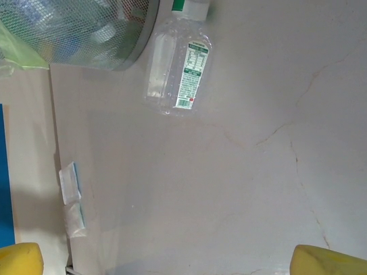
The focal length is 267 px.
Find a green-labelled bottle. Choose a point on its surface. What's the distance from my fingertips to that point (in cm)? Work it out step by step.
Where the fingertips would meet: at (166, 257), depth: about 9.4 cm
Green-labelled bottle: at (181, 68), depth: about 29.7 cm
Ahead = object depth - fingertip depth = 29.7 - 9.4 = 20.3 cm
Right of the fingertips: about 2.0 cm
Down from the fingertips: about -13.9 cm
Straight-line distance = sqrt(ahead^2 + right^2 + down^2) = sqrt(20.3^2 + 2.0^2 + (-13.9)^2) = 24.7 cm
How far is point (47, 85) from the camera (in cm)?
83.9
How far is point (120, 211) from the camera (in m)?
0.508
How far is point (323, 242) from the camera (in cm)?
22.9
